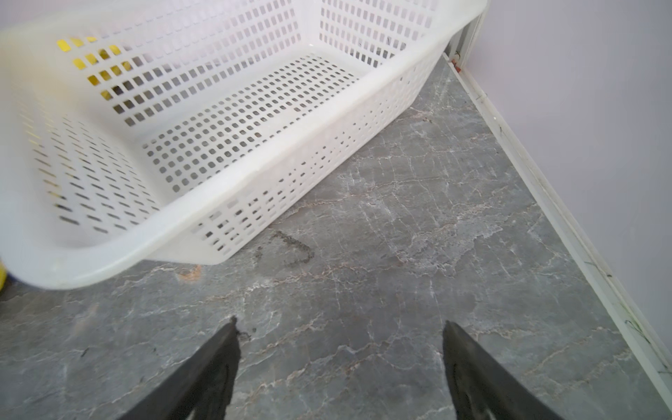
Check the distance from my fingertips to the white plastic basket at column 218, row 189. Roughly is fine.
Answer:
Around 0.08 m
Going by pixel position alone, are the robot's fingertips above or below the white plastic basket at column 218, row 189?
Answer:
Below
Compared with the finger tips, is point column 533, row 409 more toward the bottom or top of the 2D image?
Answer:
Bottom
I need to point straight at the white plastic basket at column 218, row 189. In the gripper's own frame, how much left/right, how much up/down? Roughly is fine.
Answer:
Left 0.05 m and up 0.05 m
